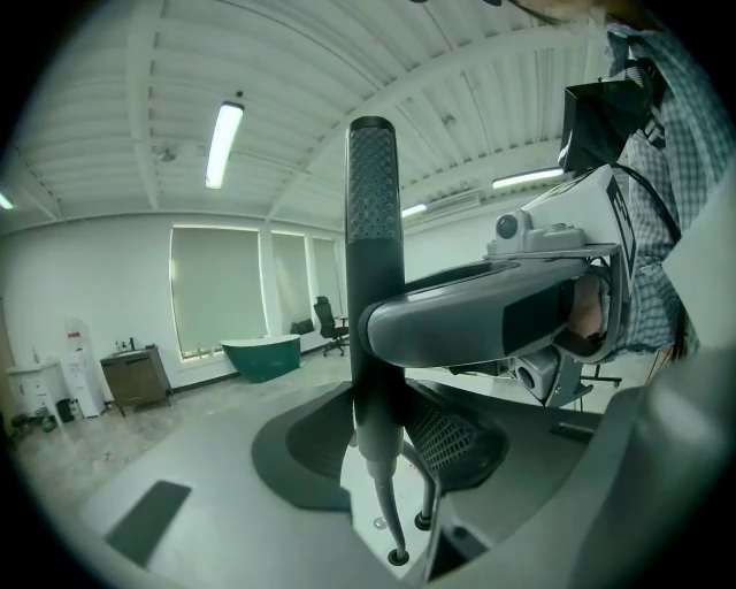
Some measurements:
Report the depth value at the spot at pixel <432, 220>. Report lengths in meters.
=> About 3.85 m
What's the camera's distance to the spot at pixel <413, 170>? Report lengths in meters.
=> About 2.44 m
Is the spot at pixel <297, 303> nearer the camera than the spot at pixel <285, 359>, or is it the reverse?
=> The spot at pixel <285, 359>
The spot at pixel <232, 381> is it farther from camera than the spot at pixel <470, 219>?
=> Nope
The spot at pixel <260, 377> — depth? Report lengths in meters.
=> About 2.30 m
